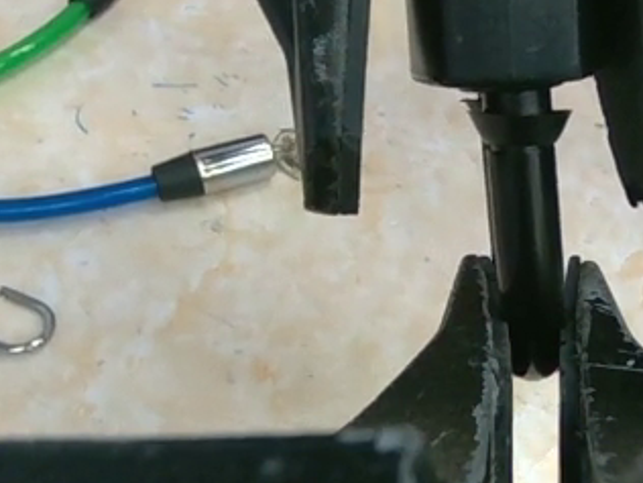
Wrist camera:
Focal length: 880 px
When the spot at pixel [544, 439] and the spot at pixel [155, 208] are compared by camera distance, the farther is the spot at pixel [155, 208].
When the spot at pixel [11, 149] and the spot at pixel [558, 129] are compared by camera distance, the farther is the spot at pixel [11, 149].
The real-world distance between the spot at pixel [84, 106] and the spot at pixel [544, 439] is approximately 47.5 cm.
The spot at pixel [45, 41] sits 54.2 cm from the camera.
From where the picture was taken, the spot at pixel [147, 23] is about 57.0 cm away.
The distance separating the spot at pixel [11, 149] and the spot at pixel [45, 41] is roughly 7.2 cm.
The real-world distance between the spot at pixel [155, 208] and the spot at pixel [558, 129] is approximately 40.5 cm.
